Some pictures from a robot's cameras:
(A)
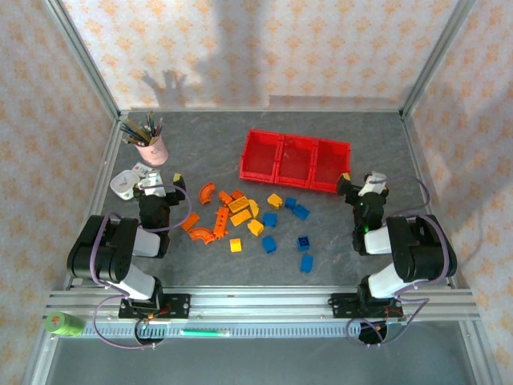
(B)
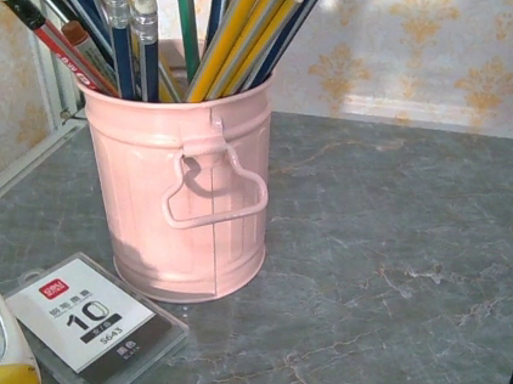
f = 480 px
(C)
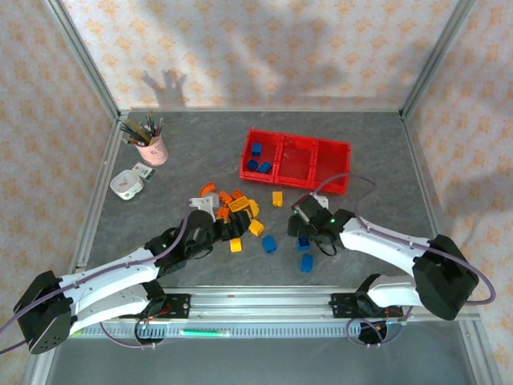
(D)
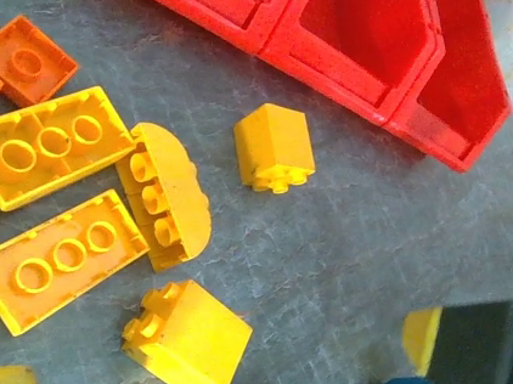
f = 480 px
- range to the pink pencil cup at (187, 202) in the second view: 22.1cm
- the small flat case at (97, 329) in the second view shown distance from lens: 22.6cm
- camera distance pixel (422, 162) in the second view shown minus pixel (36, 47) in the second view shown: -8.0cm
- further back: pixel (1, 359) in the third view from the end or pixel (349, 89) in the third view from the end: pixel (349, 89) in the third view from the end
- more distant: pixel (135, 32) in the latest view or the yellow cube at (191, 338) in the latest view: pixel (135, 32) in the latest view
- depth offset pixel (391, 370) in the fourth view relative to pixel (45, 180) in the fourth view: 12.4cm
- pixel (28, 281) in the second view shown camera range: 26.9cm
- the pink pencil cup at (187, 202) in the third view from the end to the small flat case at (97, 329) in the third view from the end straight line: 7.6cm
